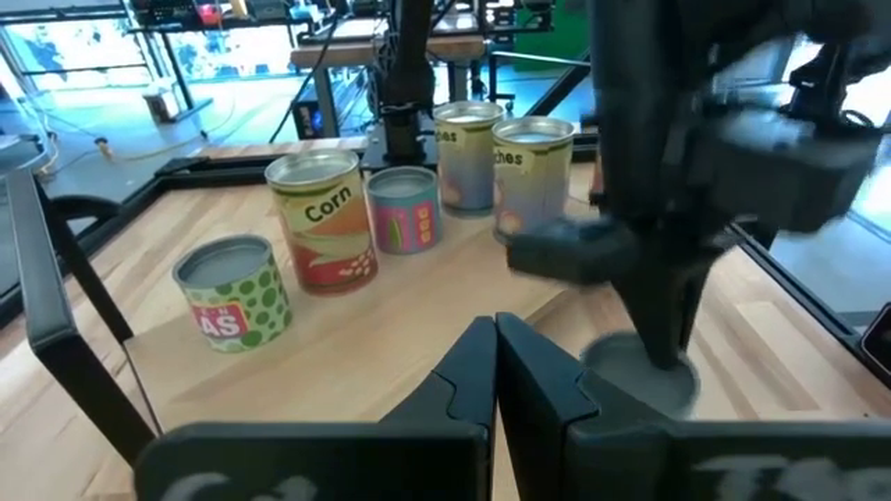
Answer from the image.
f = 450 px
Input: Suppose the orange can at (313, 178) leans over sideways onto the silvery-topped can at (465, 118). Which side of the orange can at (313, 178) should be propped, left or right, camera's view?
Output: right
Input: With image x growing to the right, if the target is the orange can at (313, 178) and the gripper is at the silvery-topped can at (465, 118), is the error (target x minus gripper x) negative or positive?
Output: negative
